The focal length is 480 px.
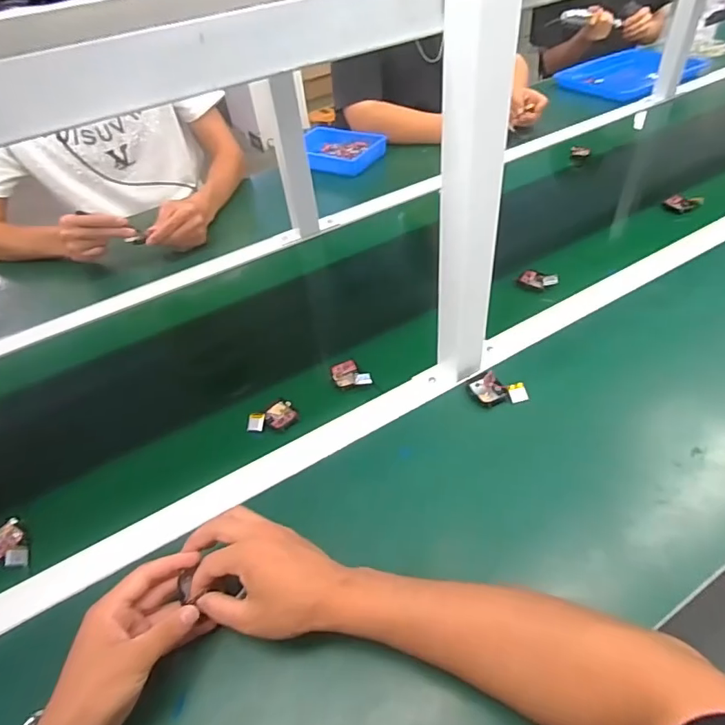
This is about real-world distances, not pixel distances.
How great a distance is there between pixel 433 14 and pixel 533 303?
1.358 ft

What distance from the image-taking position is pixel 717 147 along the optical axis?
6.741ft

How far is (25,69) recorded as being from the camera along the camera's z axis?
27.2 cm

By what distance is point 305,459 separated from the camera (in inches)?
20.91

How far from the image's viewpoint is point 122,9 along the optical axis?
0.293m

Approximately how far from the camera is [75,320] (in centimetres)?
78.3

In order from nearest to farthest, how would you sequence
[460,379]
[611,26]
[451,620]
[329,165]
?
[451,620] < [460,379] < [329,165] < [611,26]

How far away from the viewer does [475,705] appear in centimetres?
36.9

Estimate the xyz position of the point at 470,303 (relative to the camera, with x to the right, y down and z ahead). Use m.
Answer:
(0.116, -0.063, 0.519)

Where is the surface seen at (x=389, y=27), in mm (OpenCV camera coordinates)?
(19, -240, 345)

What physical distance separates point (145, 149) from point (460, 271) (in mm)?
802

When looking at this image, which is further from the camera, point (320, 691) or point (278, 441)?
point (278, 441)

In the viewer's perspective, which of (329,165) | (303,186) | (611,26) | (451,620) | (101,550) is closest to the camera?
(451,620)

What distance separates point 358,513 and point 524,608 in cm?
18.4

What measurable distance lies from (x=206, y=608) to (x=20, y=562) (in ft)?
0.747

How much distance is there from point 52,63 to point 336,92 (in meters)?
0.986

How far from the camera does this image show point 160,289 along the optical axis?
843 millimetres

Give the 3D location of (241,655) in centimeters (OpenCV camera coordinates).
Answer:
(-10.1, 24.5, 40.3)

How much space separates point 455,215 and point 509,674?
37.2 centimetres

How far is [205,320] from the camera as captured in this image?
1.131 m

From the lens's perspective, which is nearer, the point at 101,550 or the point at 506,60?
the point at 506,60

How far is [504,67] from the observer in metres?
0.366
